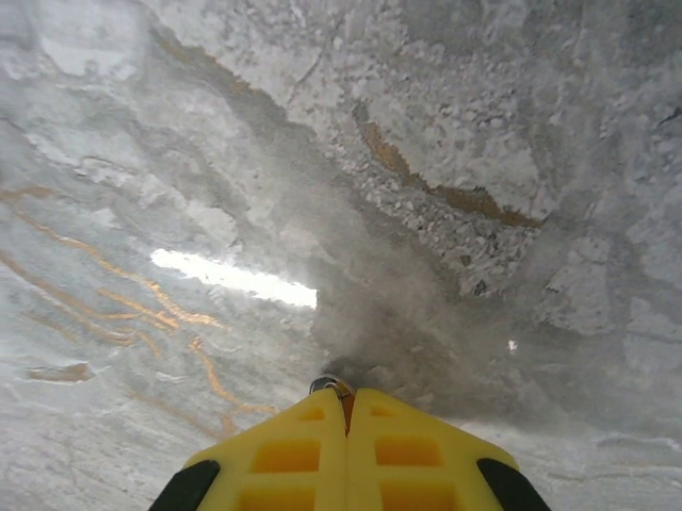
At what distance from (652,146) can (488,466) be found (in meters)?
0.058

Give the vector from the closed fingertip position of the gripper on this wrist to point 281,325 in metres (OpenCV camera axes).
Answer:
(-0.015, -0.019, 0.004)

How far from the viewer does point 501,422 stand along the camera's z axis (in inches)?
3.71

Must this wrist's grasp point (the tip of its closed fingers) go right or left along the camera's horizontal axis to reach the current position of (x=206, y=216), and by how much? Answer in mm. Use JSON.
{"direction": "left", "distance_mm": 31}

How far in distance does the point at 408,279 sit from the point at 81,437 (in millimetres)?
117

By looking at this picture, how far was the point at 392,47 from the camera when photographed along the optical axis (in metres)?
0.070

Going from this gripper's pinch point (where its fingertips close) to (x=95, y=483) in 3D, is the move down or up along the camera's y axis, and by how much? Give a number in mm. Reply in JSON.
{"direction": "down", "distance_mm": 41}

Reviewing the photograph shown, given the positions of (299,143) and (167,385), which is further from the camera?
(167,385)

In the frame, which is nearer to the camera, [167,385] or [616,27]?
[616,27]

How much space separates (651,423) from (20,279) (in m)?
0.155

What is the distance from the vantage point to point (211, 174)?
8.6cm

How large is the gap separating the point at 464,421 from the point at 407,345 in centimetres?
2.4

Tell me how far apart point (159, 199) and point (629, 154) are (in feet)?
0.299

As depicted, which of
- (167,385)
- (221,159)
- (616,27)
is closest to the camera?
(616,27)

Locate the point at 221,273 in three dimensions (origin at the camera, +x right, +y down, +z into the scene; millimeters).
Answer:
(-28, 4, 95)

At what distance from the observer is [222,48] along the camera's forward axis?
0.076 metres

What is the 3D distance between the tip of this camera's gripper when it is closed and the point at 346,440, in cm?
2.4

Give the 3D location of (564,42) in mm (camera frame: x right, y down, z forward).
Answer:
(35, -34, 65)

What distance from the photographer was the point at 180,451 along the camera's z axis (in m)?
0.122

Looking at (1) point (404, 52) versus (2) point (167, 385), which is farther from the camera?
(2) point (167, 385)

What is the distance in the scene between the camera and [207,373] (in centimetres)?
10.8

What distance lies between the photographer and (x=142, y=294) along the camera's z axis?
4.03 inches

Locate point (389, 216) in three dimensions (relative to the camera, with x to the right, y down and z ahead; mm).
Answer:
(9, -8, 82)

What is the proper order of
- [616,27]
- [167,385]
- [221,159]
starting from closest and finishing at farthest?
1. [616,27]
2. [221,159]
3. [167,385]

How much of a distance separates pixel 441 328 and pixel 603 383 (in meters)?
0.035

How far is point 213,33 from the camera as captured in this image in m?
0.076

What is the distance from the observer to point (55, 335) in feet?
0.376
